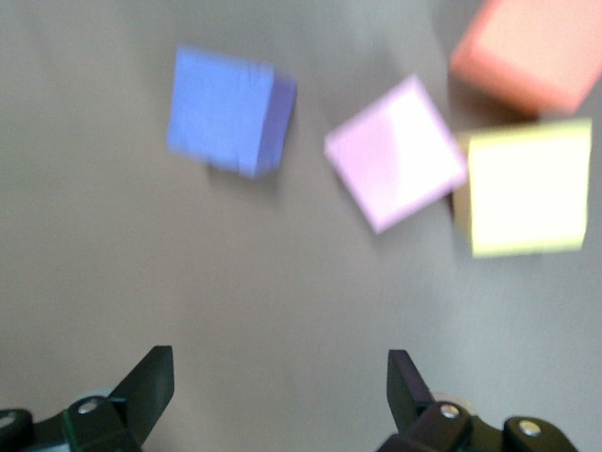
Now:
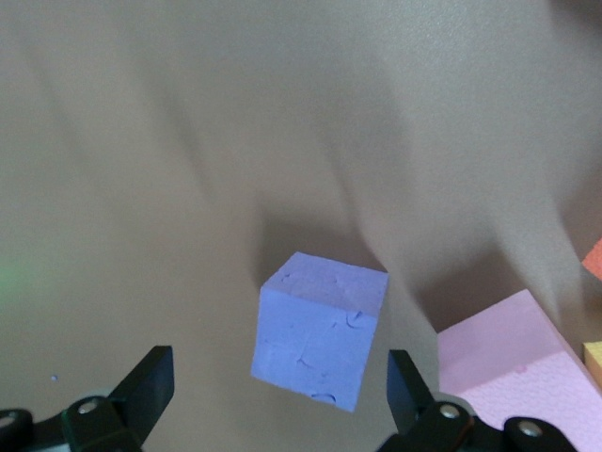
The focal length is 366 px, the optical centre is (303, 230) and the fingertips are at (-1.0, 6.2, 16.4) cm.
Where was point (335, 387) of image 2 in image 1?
[239, 143]
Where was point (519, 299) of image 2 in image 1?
[405, 85]
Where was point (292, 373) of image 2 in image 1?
[203, 133]
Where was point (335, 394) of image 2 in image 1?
[238, 149]
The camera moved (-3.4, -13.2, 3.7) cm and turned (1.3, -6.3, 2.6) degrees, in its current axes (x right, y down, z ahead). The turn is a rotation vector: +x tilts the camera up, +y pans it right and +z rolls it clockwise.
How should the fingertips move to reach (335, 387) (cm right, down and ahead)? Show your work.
In image 1: (239, 143)
Lens distortion: small
With the camera's turn undone = (239, 143) rotated by (-1.3, 6.3, -2.6) degrees = (276, 155)
Shift in y = 155 - 387 = -232 px
Pixels from centre = 155 - 230 = -75 px
Depth = (focal length * move down - pixels from centre * move ahead) / shift = (366 * (-13.2) - (-75) * 3.7) / (-232) = (-4831.2 - (-277.5)) / (-232) = -4553.7 / (-232) = 19.6 cm
Right of the camera = (x - centre x) * depth / focal length = (335 - 303) * 19.6 / 366 = 1.7 cm
Down from the camera = (y - centre y) * depth / focal length = (387 - 230) * 19.6 / 366 = 8.4 cm
Offset = (right, down, depth) - fingertips = (1.7, 8.4, 19.6) - (-1.0, 6.2, 16.4) = (2.7, 2.2, 3.2) cm
Would the fingertips close on that exact spot? no
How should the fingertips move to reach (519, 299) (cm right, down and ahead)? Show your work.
In image 1: (405, 85)
Lens distortion: small
With the camera's turn undone = (405, 85) rotated by (-1.3, 6.3, -2.6) degrees = (442, 84)
Shift in y = 84 - 299 = -215 px
Pixels from centre = 84 - 230 = -146 px
Depth = (focal length * move down - pixels from centre * move ahead) / shift = (366 * (-13.2) - (-146) * 3.7) / (-215) = (-4831.2 - (-540.2)) / (-215) = -4291 / (-215) = 20.0 cm
Right of the camera ~ 11.9 cm
Down from the camera ~ 3.9 cm
Offset = (right, down, depth) - fingertips = (11.9, 3.9, 20.0) - (-1.0, 6.2, 16.4) = (12.9, -2.3, 3.6) cm
Would the fingertips close on that exact spot? no
